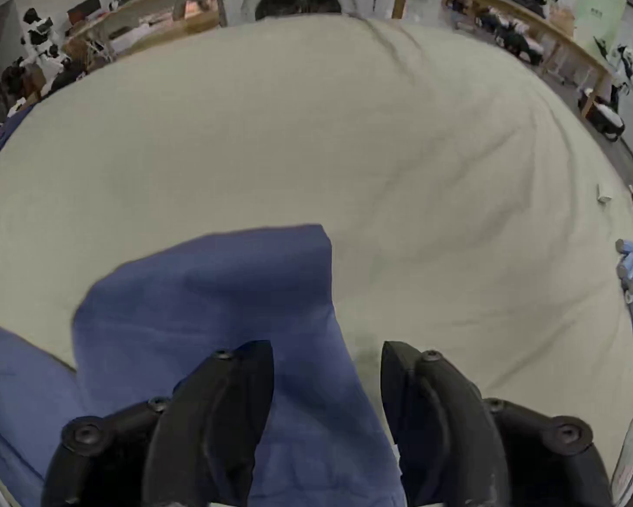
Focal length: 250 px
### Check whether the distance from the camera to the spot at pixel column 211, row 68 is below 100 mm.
No.

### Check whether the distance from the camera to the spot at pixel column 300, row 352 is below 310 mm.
Yes.

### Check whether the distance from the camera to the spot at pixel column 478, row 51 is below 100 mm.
No.

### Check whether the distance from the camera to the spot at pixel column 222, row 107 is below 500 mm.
Yes.

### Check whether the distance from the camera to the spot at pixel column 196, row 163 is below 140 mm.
No.

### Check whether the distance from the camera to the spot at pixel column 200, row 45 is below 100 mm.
No.

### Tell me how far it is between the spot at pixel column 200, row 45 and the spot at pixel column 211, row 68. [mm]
174 mm.

